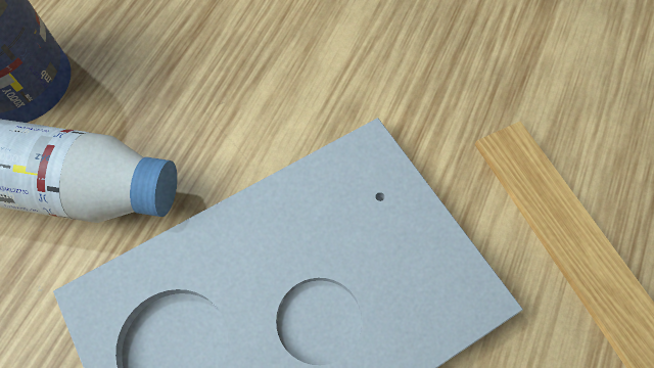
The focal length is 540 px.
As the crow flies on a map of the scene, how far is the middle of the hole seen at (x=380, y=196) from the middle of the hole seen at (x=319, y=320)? ~7.4 cm
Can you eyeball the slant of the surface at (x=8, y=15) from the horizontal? ~90°
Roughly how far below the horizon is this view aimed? ~65°
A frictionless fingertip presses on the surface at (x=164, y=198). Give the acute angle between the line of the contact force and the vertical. ~90°
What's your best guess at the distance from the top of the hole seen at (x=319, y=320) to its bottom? ~0.6 cm
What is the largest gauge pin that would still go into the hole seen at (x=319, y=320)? ~4.3 cm
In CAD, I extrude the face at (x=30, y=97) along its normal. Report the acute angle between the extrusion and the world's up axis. ~89°
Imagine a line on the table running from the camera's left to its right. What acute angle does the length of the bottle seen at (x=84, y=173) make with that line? ~9°
